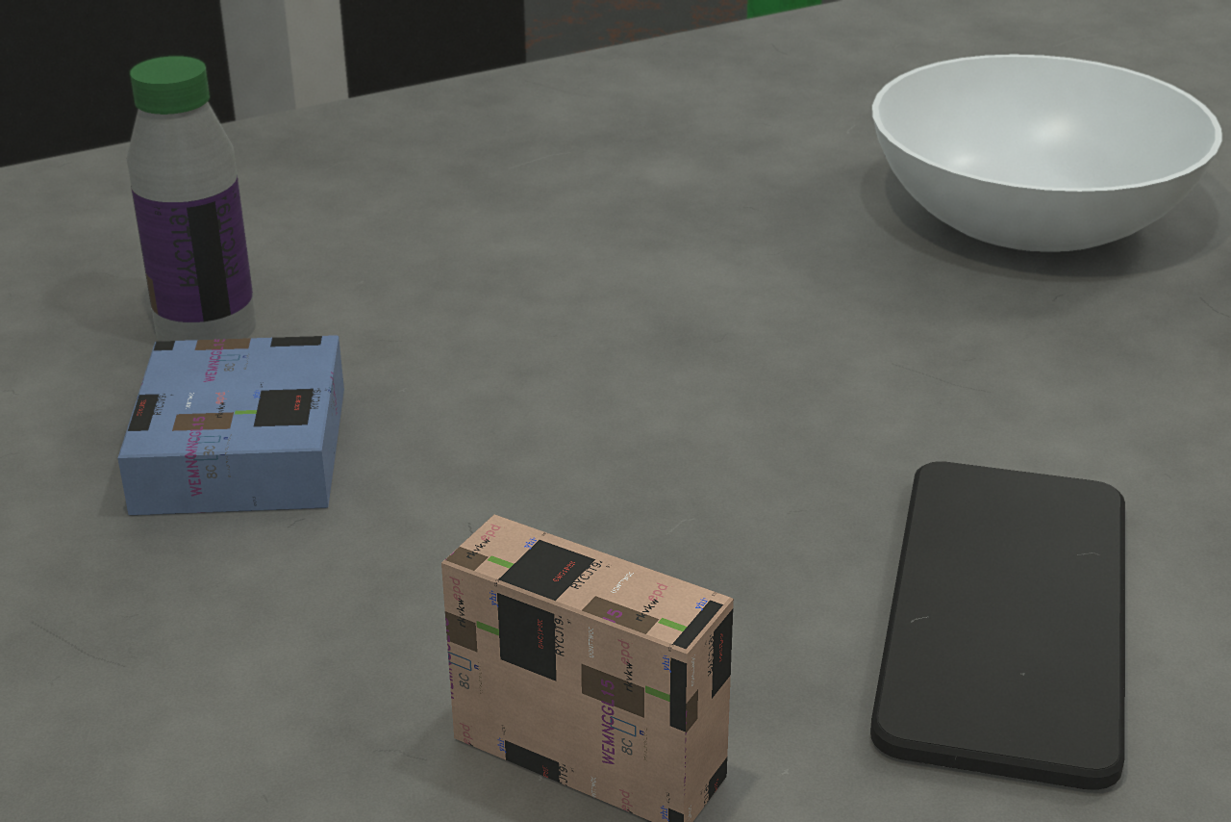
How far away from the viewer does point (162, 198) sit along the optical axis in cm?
72.4

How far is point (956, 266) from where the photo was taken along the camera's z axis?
82.6 cm

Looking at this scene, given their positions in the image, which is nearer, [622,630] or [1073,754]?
[622,630]

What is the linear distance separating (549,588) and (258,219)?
42.1 cm

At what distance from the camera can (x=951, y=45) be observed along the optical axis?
41.94 inches

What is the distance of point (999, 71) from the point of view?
908 mm

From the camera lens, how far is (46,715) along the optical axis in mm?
570

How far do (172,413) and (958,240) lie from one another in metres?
0.387

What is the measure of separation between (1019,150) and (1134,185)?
136 millimetres

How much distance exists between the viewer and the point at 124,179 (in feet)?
2.991

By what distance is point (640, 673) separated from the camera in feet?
1.638

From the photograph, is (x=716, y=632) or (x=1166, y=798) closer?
(x=716, y=632)

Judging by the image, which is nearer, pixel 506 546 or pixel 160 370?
pixel 506 546

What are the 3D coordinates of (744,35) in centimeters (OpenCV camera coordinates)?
(7.9, -23.0, 108.2)

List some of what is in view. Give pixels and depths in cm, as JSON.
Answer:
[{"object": "phone", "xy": [1008, 628], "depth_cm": 59.1}, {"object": "bowl", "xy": [1043, 146], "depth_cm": 90.5}]

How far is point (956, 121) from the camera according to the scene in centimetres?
90.4

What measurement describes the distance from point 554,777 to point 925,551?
16.7 centimetres

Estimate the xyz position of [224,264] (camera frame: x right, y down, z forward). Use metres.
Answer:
(-0.165, -0.062, 0.747)
